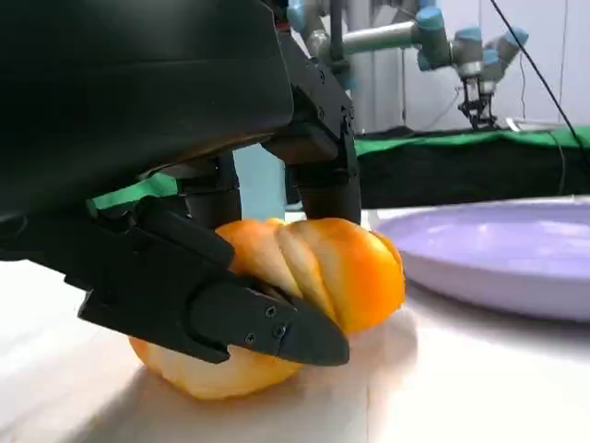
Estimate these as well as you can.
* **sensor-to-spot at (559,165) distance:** 69.0 cm
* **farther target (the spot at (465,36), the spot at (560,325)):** the spot at (465,36)
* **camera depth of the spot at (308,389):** 13.0 cm
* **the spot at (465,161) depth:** 72.4 cm
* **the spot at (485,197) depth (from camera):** 72.3 cm
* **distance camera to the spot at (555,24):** 171.1 cm
